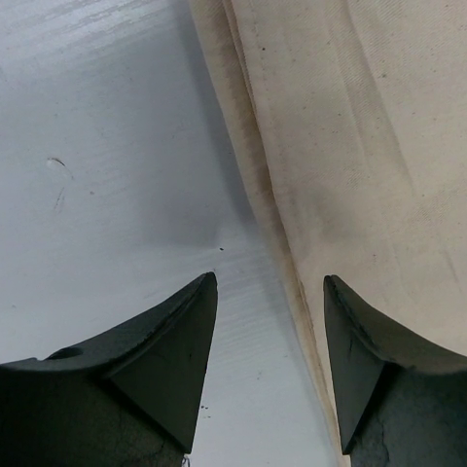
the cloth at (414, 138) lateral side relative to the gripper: Right.
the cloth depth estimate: 0.151 m.
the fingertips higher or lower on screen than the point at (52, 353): Higher.
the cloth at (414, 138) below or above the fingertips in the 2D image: Above.
